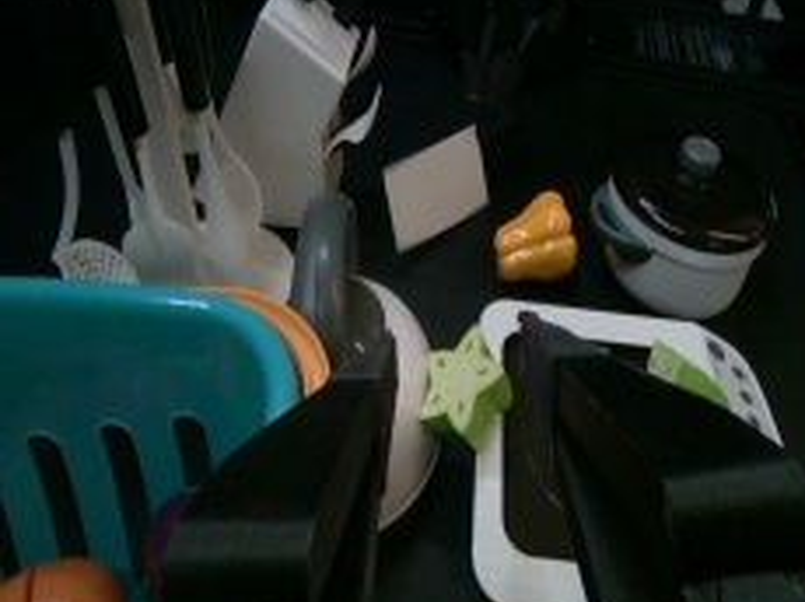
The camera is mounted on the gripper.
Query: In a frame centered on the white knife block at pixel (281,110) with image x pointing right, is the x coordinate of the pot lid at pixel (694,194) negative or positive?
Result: positive
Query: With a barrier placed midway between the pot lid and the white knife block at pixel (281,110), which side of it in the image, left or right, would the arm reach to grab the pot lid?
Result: right
